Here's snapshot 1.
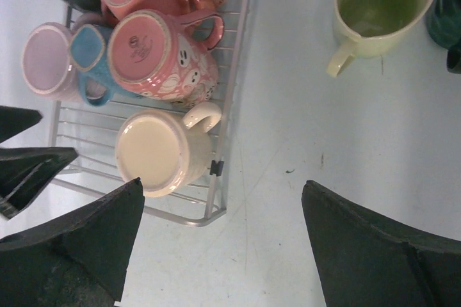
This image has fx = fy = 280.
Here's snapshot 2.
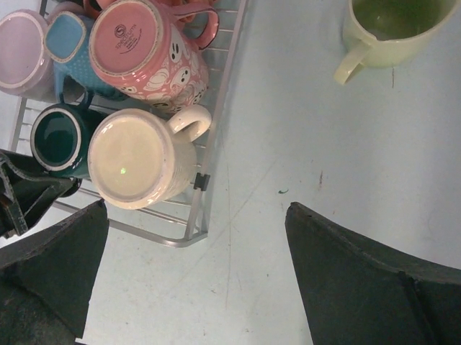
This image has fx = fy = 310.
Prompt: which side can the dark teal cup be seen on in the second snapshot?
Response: left

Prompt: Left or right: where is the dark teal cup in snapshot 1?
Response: right

